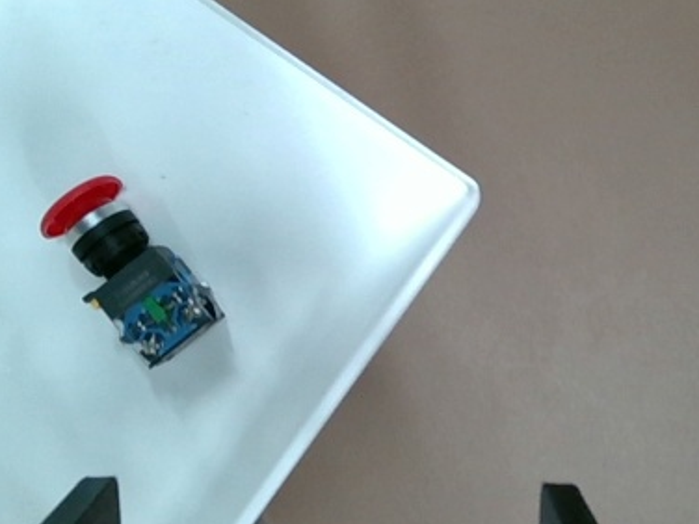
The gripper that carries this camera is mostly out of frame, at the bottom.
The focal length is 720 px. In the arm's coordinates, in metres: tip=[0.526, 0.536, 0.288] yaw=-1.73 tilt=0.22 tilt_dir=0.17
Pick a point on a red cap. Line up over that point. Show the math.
Red cap: pixel (101, 190)
Going straight down, the gripper lands at: (396, 375)
Offset right in the picture ≈ -0.117 m
Offset up in the picture ≈ 0.095 m
Picture right, in the arm's axes = (cos(yaw), sin(yaw)) = (cos(-1.73), sin(-1.73)) = (-0.159, -0.987)
Picture up, in the arm's axes = (-sin(yaw), cos(yaw)) = (0.987, -0.159)
Move = offset right · picture right + offset up · picture up = -0.117 · (-0.159, -0.987) + 0.095 · (0.987, -0.159) = (0.112, 0.100) m
Target = tip + move = (0.526, 0.536) + (0.112, 0.100) = (0.638, 0.636) m
Length of the move = √(0.112² + 0.100²) = 0.150 m
Already lined up (within 0.02 m)? 0.150 ≥ 0.02, so no
